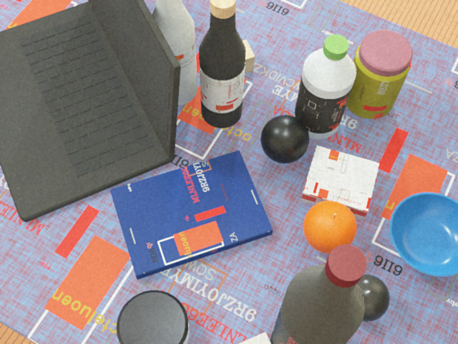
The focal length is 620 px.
### what depth is the spot at pixel x=127, y=241 at
(in centimetres) Answer in JSON.
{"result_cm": 78.9}

### How much distance separates the camera from the box at pixel x=340, y=180 (centimetres)? Answer in JSON.
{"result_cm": 82.0}

### What is the distance between the bottle at pixel x=325, y=87 and the book at pixel x=189, y=213, measured point to point (centimetres)? Answer in JSON.
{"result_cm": 23.9}

### I'm wondering how far the box at pixel x=340, y=180 is from the spot at pixel x=23, y=112. (in centimetres) Answer in JSON.
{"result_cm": 45.8}

### Now find how far the spot at pixel x=127, y=241 is from the spot at pixel x=292, y=151. (in centimetres) Answer in JSON.
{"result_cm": 24.6}

### Distance of the book at pixel x=189, y=213 from the lens (centimetres)? Answer in JSON.
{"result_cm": 80.9}

